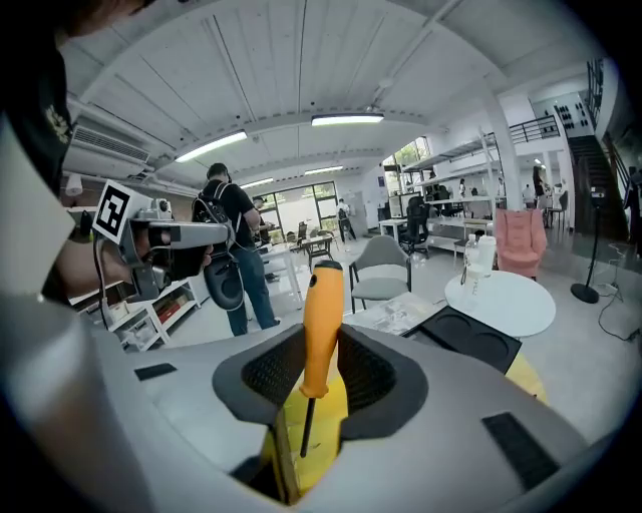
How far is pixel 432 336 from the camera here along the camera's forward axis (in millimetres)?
252

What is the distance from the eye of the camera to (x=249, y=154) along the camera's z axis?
299.0 centimetres

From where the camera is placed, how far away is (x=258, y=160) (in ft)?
11.255

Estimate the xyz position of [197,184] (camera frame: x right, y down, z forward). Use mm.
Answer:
(-3671, -1963, 3503)

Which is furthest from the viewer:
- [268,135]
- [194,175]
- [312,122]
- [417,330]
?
[194,175]

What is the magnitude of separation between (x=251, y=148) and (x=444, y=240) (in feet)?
15.043

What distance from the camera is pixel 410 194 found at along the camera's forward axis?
2.408 m

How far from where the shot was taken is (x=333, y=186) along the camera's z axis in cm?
501.4

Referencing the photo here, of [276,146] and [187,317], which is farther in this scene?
[276,146]

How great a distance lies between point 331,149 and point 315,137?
3.027 feet

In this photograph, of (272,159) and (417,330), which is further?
(272,159)

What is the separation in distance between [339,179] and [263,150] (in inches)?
110.37

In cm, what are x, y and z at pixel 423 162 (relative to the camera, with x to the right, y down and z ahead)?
(202.9, -178.7, 246.8)

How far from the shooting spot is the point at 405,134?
9.946ft

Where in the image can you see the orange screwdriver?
[319,324]

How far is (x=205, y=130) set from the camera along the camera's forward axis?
1.684m

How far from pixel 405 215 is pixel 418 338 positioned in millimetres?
2820

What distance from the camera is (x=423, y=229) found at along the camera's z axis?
2.430 meters
